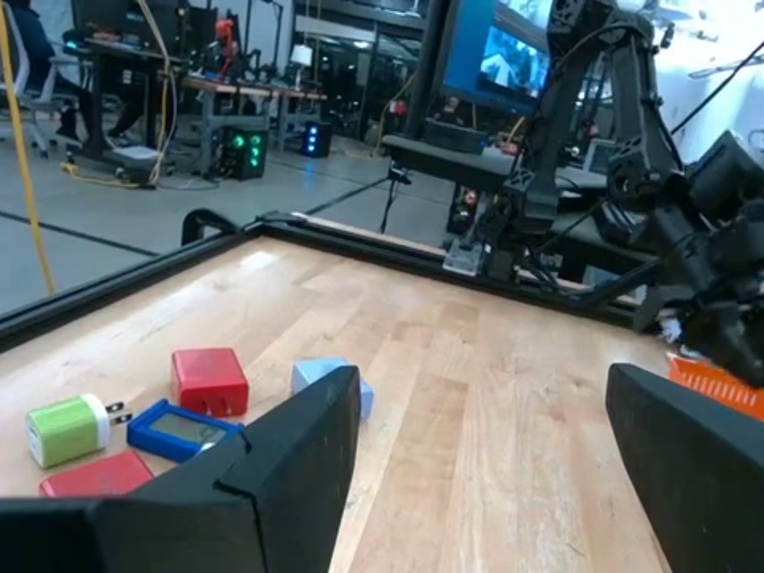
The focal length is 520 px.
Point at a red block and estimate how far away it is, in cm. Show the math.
Pixel: (209, 376)
Opposite edges: (174, 382), (247, 382)
Size in the image = 247 − 174 = 73 px
True size ≈ 4.9 cm
Distance = focal length × true size / size in the image = 520 × 4.9 / 73 = 34.9 cm
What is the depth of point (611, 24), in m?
0.579
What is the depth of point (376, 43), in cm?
465.8
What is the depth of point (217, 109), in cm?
428.4
